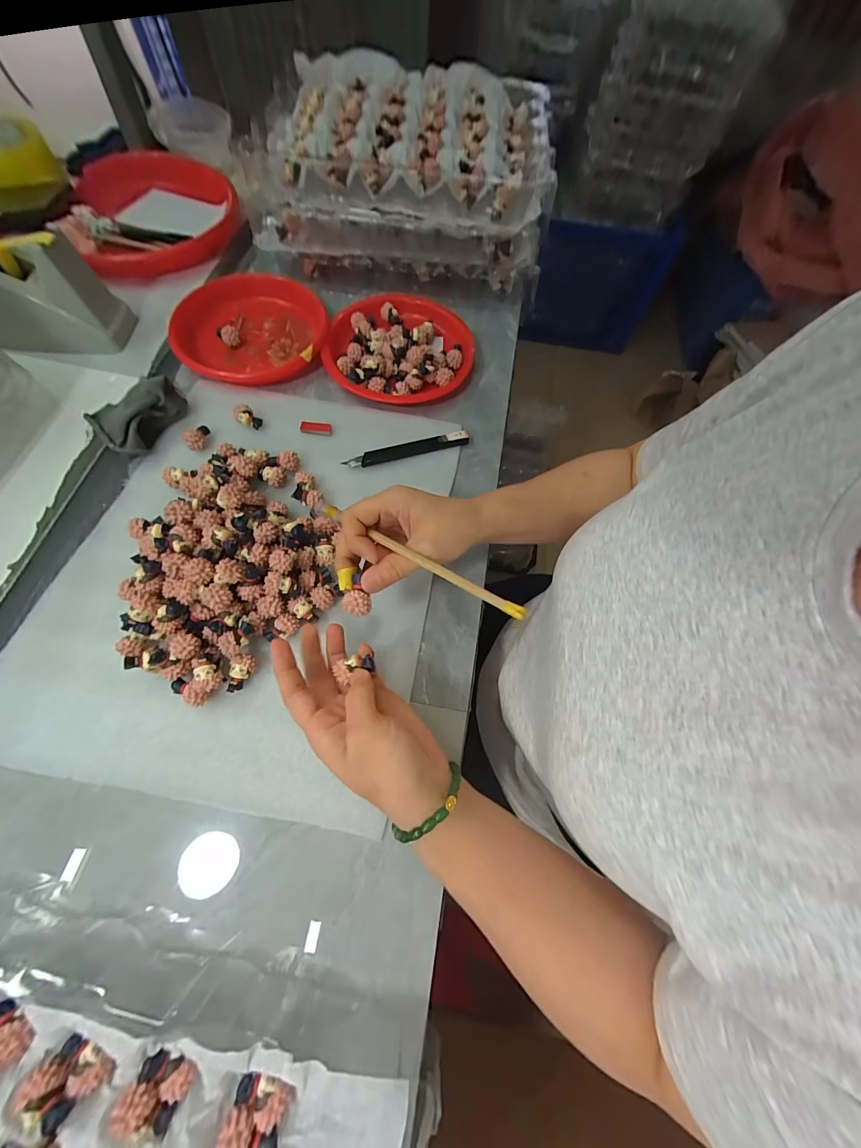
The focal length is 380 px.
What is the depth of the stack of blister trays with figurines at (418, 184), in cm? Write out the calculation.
Opposite edges: (243, 166), (554, 166)
True size across the view ≈ 41.4 cm
Apparent size = 554 − 243 = 311 px
Distance = focal length × true size ÷ apparent size = 380 × 41.4 ÷ 311 = 50.6 cm
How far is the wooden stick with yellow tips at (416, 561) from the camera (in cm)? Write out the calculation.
Opposite edges: (324, 510), (526, 617)
True size across the view ≈ 15.8 cm
Apparent size = √((526 − 324)² + (617 − 510)²) = 229 px
Distance = focal length × true size ÷ apparent size = 380 × 15.8 ÷ 229 = 26.2 cm
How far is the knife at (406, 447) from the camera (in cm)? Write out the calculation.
Opposite edges: (342, 464), (469, 435)
True size across the view ≈ 14.1 cm
Apparent size = √((469 − 342)² + (464 − 435)²) = 130 px
Distance = focal length × true size ÷ apparent size = 380 × 14.1 ÷ 130 = 41.2 cm
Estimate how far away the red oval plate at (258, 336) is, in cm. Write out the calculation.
Opposite edges: (168, 328), (328, 328)
True size across the view ≈ 19.2 cm
Apparent size = 328 − 168 = 160 px
Distance = focal length × true size ÷ apparent size = 380 × 19.2 ÷ 160 = 45.6 cm
